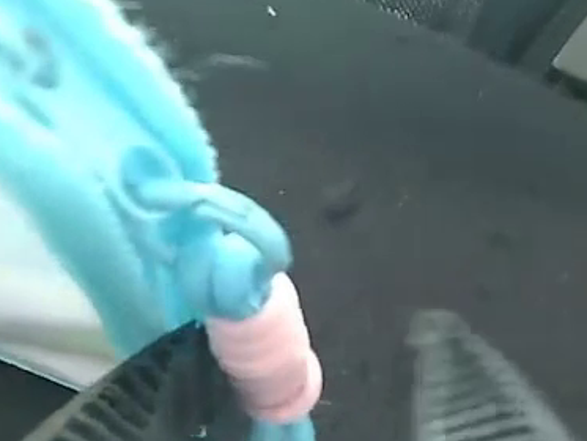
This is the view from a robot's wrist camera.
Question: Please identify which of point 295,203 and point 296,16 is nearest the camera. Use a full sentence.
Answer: Checking point 295,203 against point 296,16, the one with less depth is point 295,203.

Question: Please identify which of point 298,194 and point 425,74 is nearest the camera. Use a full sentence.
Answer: Checking point 298,194 against point 425,74, the one with less depth is point 298,194.

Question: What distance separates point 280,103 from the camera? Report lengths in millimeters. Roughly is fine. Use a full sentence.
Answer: Point 280,103 sits 358 mm from the camera.

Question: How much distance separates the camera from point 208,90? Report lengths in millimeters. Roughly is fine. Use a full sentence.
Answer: The distance between the lens and point 208,90 is 353 mm.

